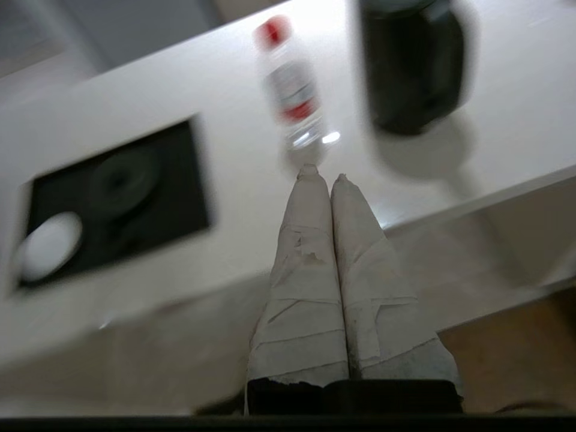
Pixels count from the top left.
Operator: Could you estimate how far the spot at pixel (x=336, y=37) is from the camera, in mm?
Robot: 745 millimeters.
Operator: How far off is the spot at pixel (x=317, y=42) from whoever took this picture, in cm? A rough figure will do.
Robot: 75 centimeters.
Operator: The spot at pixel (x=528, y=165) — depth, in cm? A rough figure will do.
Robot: 53 centimeters.
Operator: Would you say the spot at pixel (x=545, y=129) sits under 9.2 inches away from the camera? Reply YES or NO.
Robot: NO.
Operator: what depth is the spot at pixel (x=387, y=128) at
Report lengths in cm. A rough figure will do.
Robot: 59 centimeters.
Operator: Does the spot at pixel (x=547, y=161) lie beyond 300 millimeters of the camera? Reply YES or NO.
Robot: YES.
